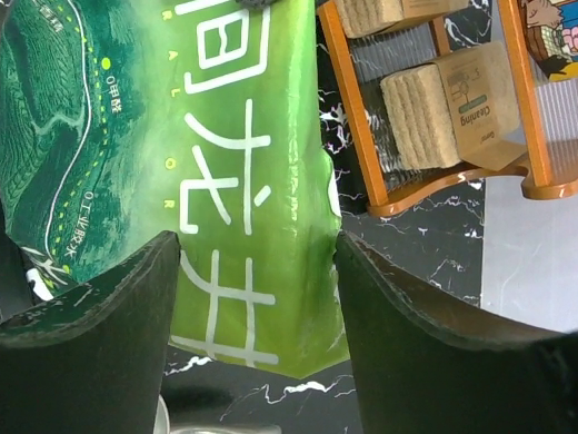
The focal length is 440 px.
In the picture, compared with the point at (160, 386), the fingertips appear higher.
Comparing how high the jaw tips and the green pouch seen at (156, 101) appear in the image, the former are lower.
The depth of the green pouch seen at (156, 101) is 6 in.
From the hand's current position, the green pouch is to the left.
